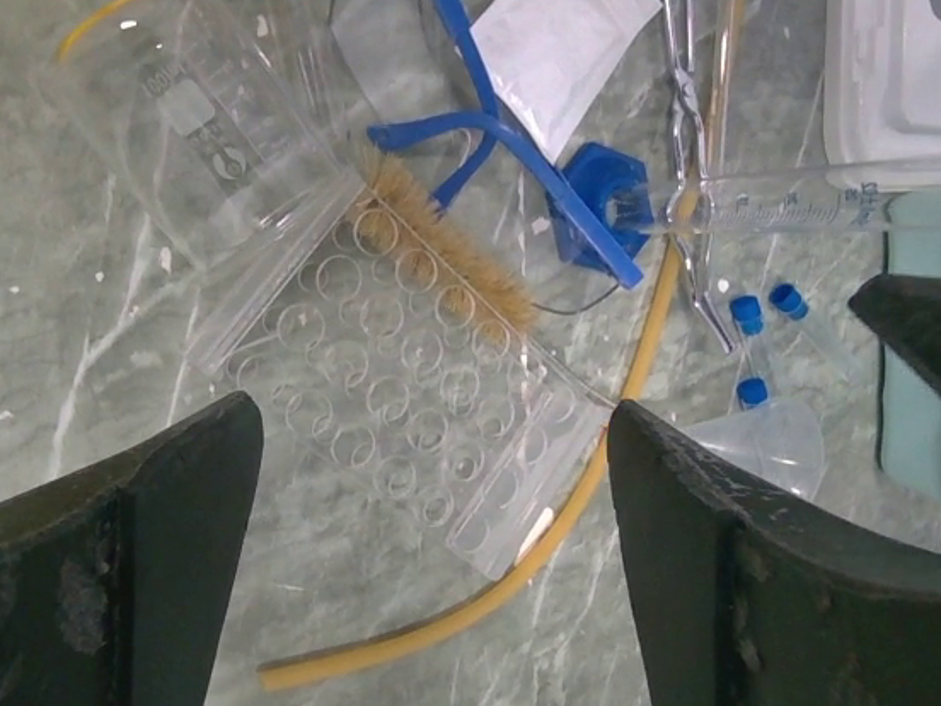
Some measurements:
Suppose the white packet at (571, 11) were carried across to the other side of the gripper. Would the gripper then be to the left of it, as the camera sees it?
No.
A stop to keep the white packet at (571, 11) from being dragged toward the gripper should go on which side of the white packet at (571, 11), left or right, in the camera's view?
Left.
